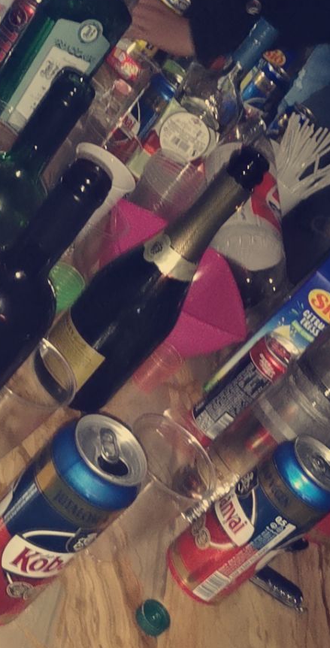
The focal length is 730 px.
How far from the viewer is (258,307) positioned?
48.1 inches

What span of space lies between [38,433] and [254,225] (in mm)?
524

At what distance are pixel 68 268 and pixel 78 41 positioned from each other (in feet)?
1.14

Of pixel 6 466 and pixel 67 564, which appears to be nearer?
pixel 67 564

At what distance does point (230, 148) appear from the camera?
1240 mm

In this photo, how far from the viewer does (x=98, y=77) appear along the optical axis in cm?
127

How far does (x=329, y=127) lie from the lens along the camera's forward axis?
2268 mm

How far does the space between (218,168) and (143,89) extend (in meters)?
0.22

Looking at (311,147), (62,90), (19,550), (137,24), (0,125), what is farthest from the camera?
(137,24)

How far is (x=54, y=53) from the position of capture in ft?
3.53

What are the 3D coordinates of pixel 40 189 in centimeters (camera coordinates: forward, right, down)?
(97, -17, -18)

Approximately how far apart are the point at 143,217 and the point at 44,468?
0.52 m

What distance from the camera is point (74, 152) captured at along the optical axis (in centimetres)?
114

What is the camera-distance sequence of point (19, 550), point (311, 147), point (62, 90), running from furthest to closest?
point (311, 147), point (62, 90), point (19, 550)

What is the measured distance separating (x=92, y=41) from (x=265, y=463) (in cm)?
68

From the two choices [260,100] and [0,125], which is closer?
[0,125]

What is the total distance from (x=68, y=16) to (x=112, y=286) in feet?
1.38

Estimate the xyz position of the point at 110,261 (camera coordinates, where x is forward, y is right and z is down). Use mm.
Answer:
(1029, -77, -88)

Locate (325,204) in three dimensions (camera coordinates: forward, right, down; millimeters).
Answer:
(2070, 444, -334)

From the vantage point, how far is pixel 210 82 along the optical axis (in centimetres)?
140

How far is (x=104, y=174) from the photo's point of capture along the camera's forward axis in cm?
78

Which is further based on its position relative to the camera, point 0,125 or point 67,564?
point 0,125

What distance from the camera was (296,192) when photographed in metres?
1.37
